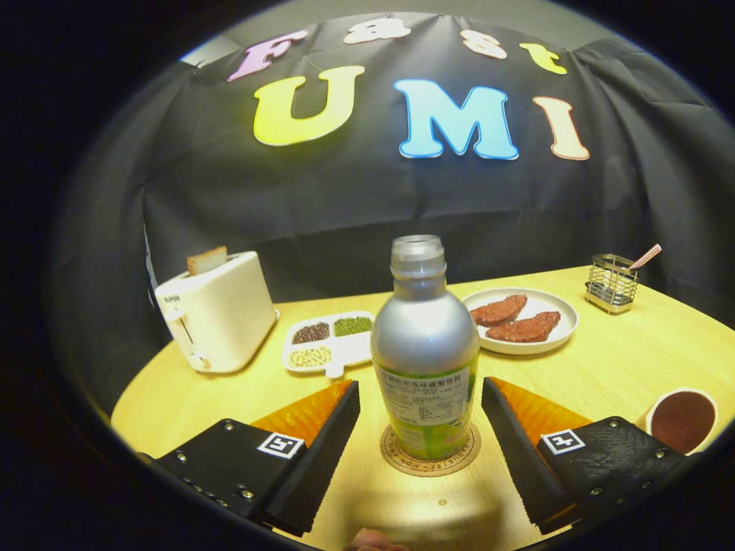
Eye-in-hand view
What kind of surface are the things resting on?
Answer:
They are on a light wooden table.
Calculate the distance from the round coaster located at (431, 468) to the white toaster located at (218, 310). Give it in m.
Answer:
About 0.315 metres.
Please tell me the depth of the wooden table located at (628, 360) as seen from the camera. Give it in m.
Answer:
About 0.170 metres.
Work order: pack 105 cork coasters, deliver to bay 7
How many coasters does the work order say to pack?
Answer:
105 coasters
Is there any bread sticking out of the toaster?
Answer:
Yes, a slice is visible.
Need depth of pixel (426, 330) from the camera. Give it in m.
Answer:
About 0.105 metres.
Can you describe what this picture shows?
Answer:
A two-jawed gripper reaches toward a silver bottle on a table with a toaster, a divided dish, a plate of reddish-brown food and a small wire basket, with colourful letters on a dark backdrop behind.
